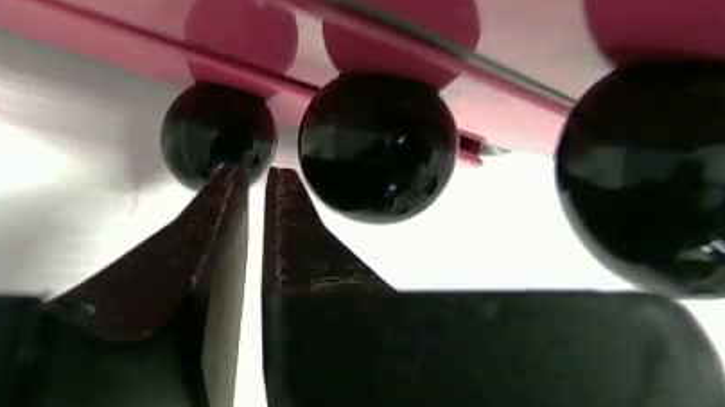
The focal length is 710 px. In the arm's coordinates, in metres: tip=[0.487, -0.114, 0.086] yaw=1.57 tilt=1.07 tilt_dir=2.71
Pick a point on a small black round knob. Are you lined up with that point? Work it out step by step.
Small black round knob: at (693, 167)
Going straight down, the gripper lands at: (257, 182)
Offset right in the image ≈ -0.004 m
Offset up in the image ≈ 0.007 m
Image right, in the arm's axes = (cos(yaw), sin(yaw)) = (cos(1.57), sin(1.57)) = (0.001, 1.000)
Image up, in the arm's axes = (-sin(yaw), cos(yaw)) = (-1.000, 0.001)
Move = offset right × image right + offset up × image up = -0.004 × (0.001, 1.000) + 0.007 × (-1.000, 0.001) = (-0.007, -0.004) m
Goal = tip + move = (0.487, -0.114) + (-0.007, -0.004) = (0.480, -0.118) m
Distance to move = √((-0.007)² + (-0.004)²) = 0.008 m
Lined up (within 0.02 m)? 0.008 < 0.02, so yes
